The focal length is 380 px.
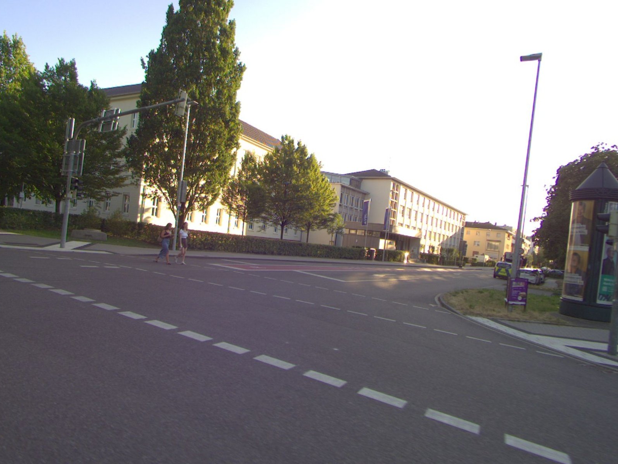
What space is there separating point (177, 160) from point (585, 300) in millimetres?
22863

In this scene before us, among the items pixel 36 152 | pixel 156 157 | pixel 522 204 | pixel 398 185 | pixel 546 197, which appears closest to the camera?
pixel 522 204

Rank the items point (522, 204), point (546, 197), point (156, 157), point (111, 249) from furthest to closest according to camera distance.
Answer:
1. point (546, 197)
2. point (156, 157)
3. point (111, 249)
4. point (522, 204)

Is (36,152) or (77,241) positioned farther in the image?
(36,152)

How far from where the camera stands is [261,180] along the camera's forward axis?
128ft

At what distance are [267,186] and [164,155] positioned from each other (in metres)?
14.6

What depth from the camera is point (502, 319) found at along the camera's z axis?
12441 mm

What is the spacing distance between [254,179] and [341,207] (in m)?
31.9

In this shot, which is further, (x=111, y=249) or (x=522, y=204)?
(x=111, y=249)

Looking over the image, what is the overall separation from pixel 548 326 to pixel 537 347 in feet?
12.4

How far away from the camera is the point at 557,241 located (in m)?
28.1

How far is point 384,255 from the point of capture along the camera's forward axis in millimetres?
48006

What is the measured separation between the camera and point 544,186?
38.7 m

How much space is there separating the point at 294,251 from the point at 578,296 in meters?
22.1

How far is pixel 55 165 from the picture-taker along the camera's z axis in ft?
78.5

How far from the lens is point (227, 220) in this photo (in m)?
48.3

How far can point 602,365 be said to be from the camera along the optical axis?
7919 mm

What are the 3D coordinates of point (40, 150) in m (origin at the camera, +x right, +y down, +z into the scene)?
(-16.54, -4.84, 22.66)

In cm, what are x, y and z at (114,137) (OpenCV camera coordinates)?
(-1340, -624, 2566)

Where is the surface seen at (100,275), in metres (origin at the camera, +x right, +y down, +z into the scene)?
(-5.57, 1.11, 9.83)

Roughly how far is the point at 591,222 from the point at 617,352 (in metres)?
6.37

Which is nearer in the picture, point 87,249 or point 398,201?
point 87,249

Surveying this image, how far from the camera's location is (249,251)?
28542mm
